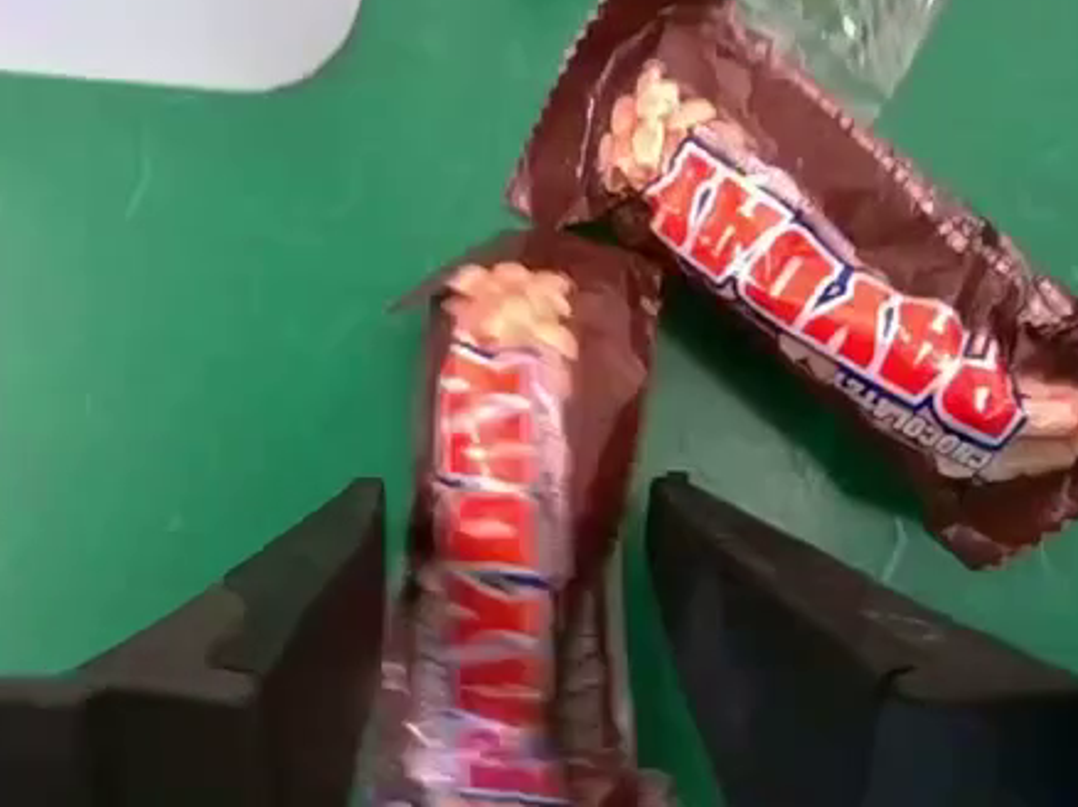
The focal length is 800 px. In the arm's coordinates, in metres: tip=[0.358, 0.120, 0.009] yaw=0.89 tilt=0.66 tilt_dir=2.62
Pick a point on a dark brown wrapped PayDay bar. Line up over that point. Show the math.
Dark brown wrapped PayDay bar: at (500, 567)
Spot straight below the gripper: (521, 510)
Offset right in the picture ≈ -0.002 m
Offset up in the picture ≈ -0.008 m
Picture right, in the arm's axes = (cos(yaw), sin(yaw)) = (cos(0.89), sin(0.89)) = (0.629, 0.777)
Picture up, in the arm's axes = (-sin(yaw), cos(yaw)) = (-0.777, 0.629)
Move = offset right × picture right + offset up × picture up = -0.002 × (0.629, 0.777) + (-0.008) × (-0.777, 0.629) = (0.005, -0.007) m
Goal = tip + move = (0.358, 0.120) + (0.005, -0.007) = (0.363, 0.113) m
Length of the move = √(0.005² + (-0.007)²) = 0.009 m
Lined up before moving (within 0.02 m)? 0.009 < 0.02, so yes
